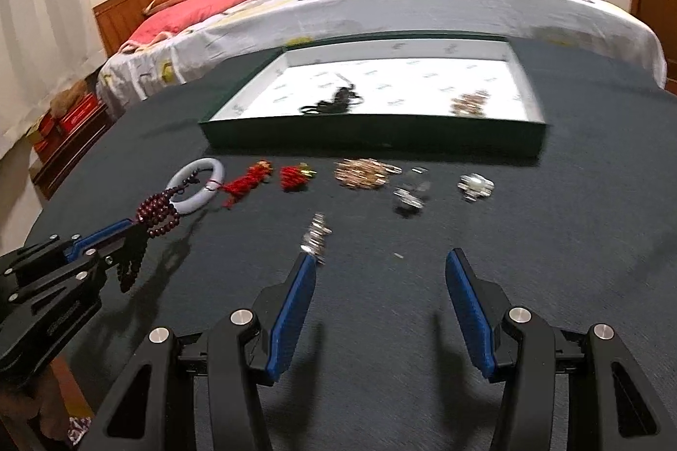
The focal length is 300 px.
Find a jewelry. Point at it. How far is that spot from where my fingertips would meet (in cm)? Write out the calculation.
Where the fingertips would meet: at (383, 267), depth ≈ 12.9 cm
Jewelry: at (353, 173), depth ≈ 22.4 cm
Forward = object depth - fingertip depth = 22.4 - 12.9 = 9.5 cm
Right of the fingertips ≈ -2.2 cm
Down from the fingertips ≈ -4.5 cm
Straight-line distance = √(forward² + right² + down²) = √(9.5² + (-2.2)² + (-4.5)²) = 10.7 cm
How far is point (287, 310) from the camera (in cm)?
8.1
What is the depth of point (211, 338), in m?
0.063
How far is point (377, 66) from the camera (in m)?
0.374
